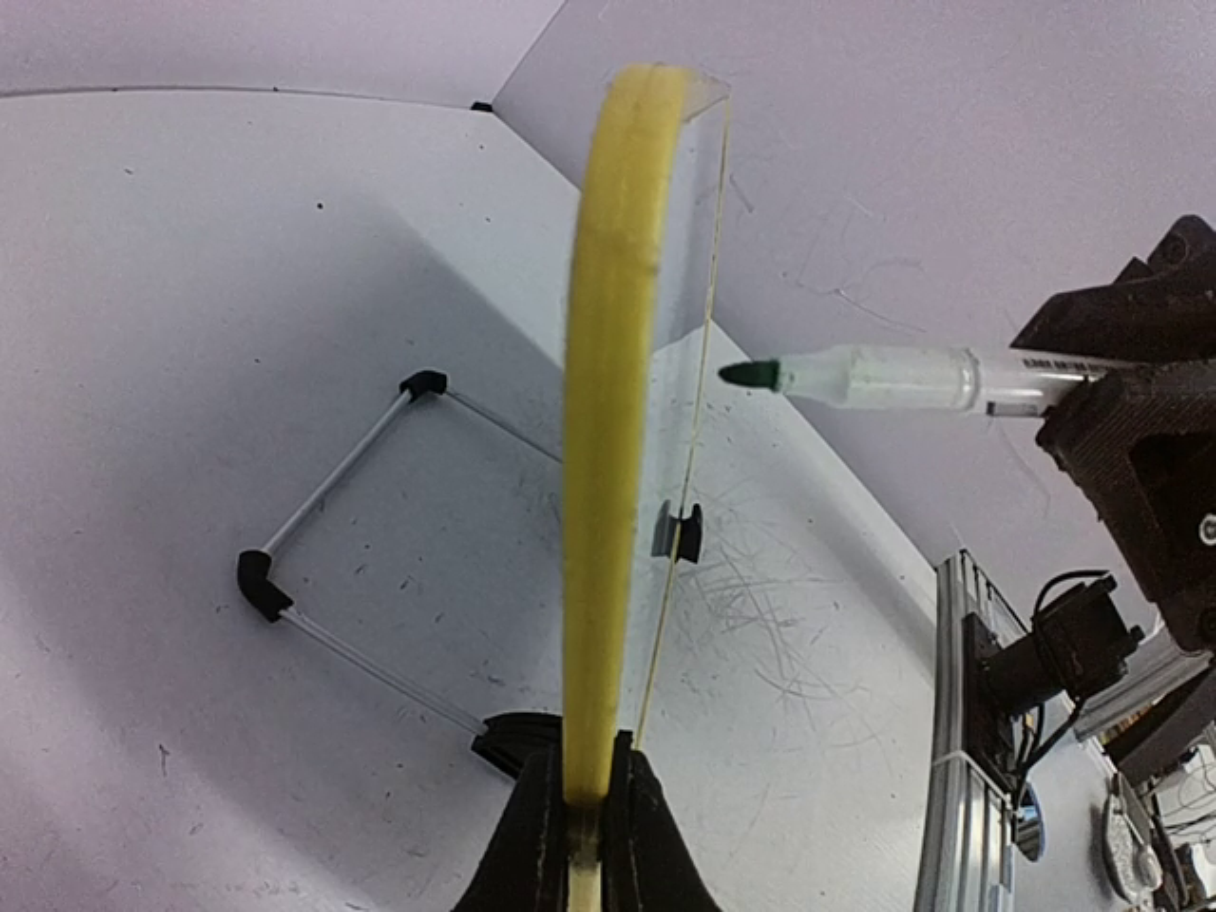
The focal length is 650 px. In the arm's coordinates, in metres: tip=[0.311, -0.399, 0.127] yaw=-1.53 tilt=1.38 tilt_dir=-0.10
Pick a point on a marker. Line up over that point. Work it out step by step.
Marker: pixel (1002, 384)
Spot straight below the gripper: (355, 873)
Gap right in the image ≈ 0.013 m
Gap up in the image ≈ 0.025 m
Image right, in the arm's axes = (cos(yaw), sin(yaw)) = (cos(-1.53), sin(-1.53)) = (0.041, -0.999)
Image up, in the arm's axes = (-sin(yaw), cos(yaw)) = (0.999, 0.041)
Move = gap right * image right + gap up * image up = 0.013 * (0.041, -0.999) + 0.025 * (0.999, 0.041) = (0.026, -0.012) m
Target = tip + move = (0.311, -0.399) + (0.026, -0.012) = (0.337, -0.411) m
Distance to move = sqrt(0.026^2 + (-0.012)^2) = 0.029 m
Lined up to begin with (within 0.02 m)? 0.029 >= 0.02, so no
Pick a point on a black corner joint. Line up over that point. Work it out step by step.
Black corner joint: pixel (268, 599)
Spot straight below the gripper: (355, 873)
Gap right in the image ≈ -0.051 m
Gap up in the image ≈ 0.077 m
Image right, in the arm's axes = (cos(yaw), sin(yaw)) = (cos(-1.53), sin(-1.53)) = (0.041, -0.999)
Image up, in the arm's axes = (-sin(yaw), cos(yaw)) = (0.999, 0.041)
Move = gap right * image right + gap up * image up = -0.051 * (0.041, -0.999) + 0.077 * (0.999, 0.041) = (0.075, 0.054) m
Target = tip + move = (0.311, -0.399) + (0.075, 0.054) = (0.386, -0.345) m
Distance to move = sqrt(0.075^2 + 0.054^2) = 0.092 m
Lined up to begin with (within 0.02 m)? 0.092 >= 0.02, so no
